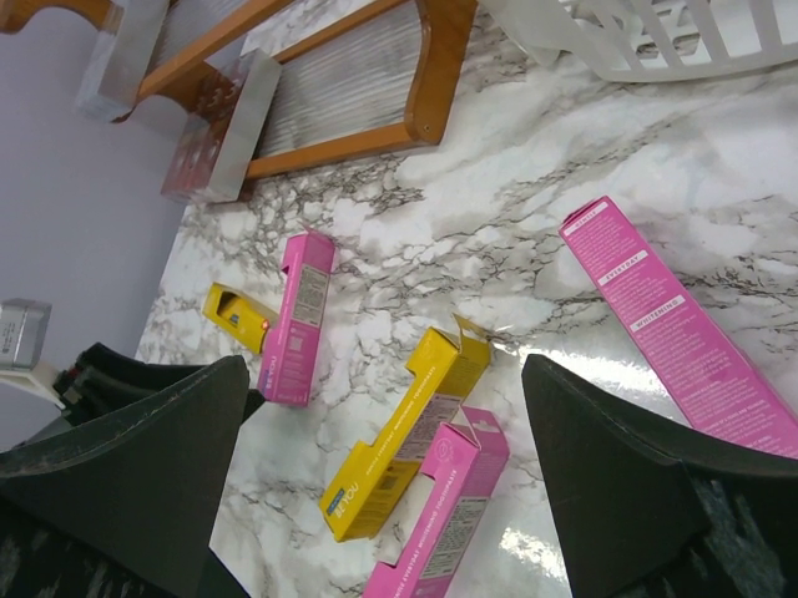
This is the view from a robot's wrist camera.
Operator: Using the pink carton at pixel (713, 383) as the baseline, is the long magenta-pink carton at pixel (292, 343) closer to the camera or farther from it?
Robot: farther
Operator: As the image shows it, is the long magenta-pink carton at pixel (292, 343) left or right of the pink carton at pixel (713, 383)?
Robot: left
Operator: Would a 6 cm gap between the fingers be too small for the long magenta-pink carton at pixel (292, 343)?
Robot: nope
